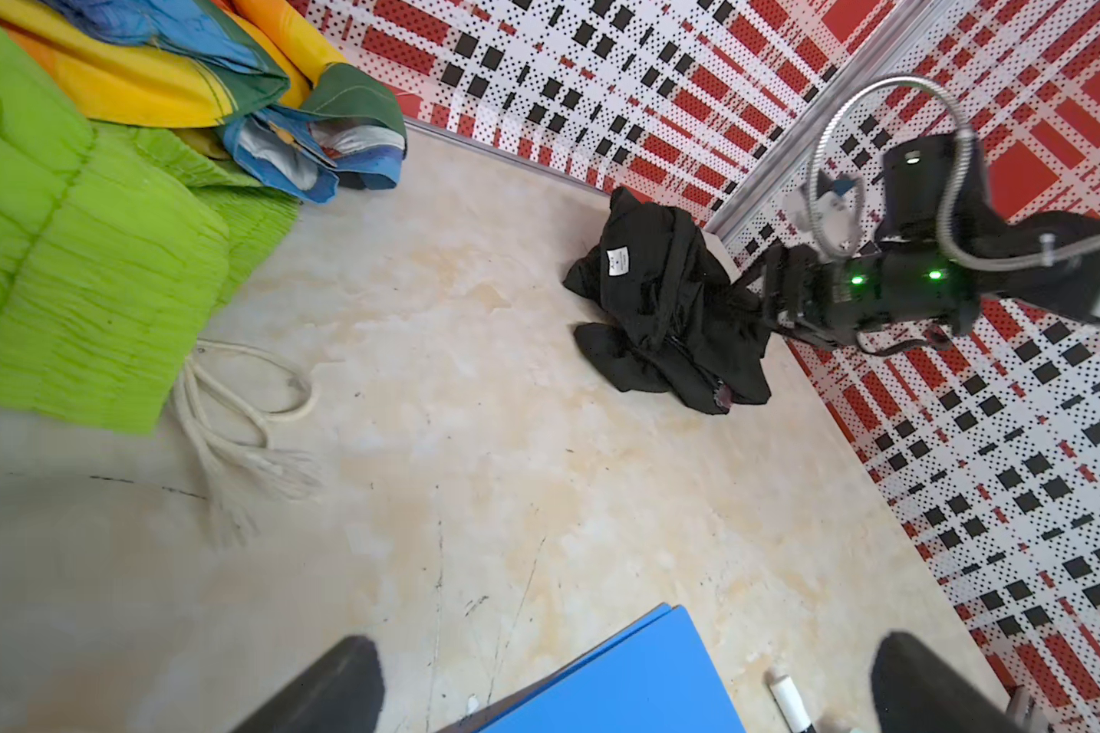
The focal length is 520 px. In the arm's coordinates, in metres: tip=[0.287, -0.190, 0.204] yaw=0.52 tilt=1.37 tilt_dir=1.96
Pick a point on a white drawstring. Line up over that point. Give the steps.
White drawstring: at (240, 466)
Spot straight below the gripper: below the image
Gap right in the image ≈ -0.099 m
Gap up in the image ≈ 0.126 m
Image right, in the arm's axes = (cos(yaw), sin(yaw)) = (cos(0.52), sin(0.52)) = (0.868, 0.497)
Image up, in the arm's axes = (-sin(yaw), cos(yaw)) = (-0.497, 0.868)
Move = gap right × image right + gap up × image up = -0.099 × (0.868, 0.497) + 0.126 × (-0.497, 0.868) = (-0.149, 0.060) m
Target = tip + move = (0.287, -0.190) + (-0.149, 0.060) = (0.138, -0.130) m
Distance to move = √((-0.149)² + 0.060²) = 0.161 m
Lined up already (within 0.02 m)? 0.161 ≥ 0.02, so no
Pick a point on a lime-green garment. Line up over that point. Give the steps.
Lime-green garment: at (71, 239)
Spot straight below the gripper: below the image
Gap right in the image ≈ -0.154 m
Gap up in the image ≈ 0.109 m
Image right, in the arm's axes = (cos(yaw), sin(yaw)) = (cos(0.52), sin(0.52)) = (0.868, 0.497)
Image up, in the arm's axes = (-sin(yaw), cos(yaw)) = (-0.497, 0.868)
Move = gap right × image right + gap up × image up = -0.154 × (0.868, 0.497) + 0.109 × (-0.497, 0.868) = (-0.188, 0.018) m
Target = tip + move = (0.287, -0.190) + (-0.188, 0.018) = (0.099, -0.172) m
Distance to move = √((-0.188)² + 0.018²) = 0.189 m
Lined up already (within 0.02 m)? 0.189 ≥ 0.02, so no
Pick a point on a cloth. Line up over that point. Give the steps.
Cloth: at (685, 342)
Spot straight below the gripper: below the image
Gap right in the image ≈ 0.170 m
Gap up in the image ≈ 0.366 m
Image right, in the arm's axes = (cos(yaw), sin(yaw)) = (cos(0.52), sin(0.52)) = (0.868, 0.497)
Image up, in the arm's axes = (-sin(yaw), cos(yaw)) = (-0.497, 0.868)
Move = gap right × image right + gap up × image up = 0.170 × (0.868, 0.497) + 0.366 × (-0.497, 0.868) = (-0.034, 0.402) m
Target = tip + move = (0.287, -0.190) + (-0.034, 0.402) = (0.253, 0.212) m
Distance to move = √((-0.034)² + 0.402²) = 0.403 m
Lined up already (within 0.02 m)? 0.403 ≥ 0.02, so no
